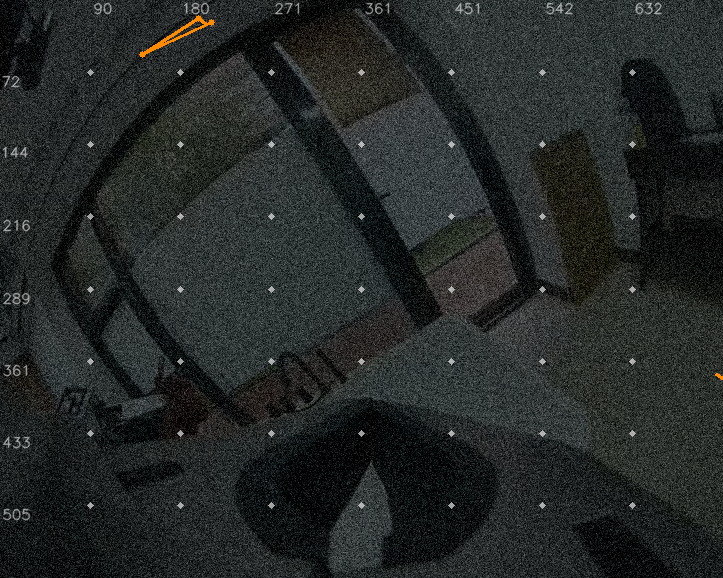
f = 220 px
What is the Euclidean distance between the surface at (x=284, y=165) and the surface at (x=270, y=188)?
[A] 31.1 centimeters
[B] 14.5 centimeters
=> B
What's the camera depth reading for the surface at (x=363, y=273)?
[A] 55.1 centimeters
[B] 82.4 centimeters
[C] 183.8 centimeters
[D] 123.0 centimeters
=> D
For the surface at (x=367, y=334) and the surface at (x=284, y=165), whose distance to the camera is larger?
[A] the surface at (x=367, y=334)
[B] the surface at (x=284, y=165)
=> A
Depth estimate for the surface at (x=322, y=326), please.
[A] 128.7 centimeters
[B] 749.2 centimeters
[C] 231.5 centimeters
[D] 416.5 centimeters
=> A
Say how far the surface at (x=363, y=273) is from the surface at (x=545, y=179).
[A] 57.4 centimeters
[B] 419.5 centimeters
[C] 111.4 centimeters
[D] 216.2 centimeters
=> C
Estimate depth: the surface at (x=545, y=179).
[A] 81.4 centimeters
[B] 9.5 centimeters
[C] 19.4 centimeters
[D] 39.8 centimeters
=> A
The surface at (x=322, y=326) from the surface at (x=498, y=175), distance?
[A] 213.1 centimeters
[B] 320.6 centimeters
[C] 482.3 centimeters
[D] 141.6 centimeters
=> D
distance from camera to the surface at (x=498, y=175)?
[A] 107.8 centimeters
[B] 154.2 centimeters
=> A
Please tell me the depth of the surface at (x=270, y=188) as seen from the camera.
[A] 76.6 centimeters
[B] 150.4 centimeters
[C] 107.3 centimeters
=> C
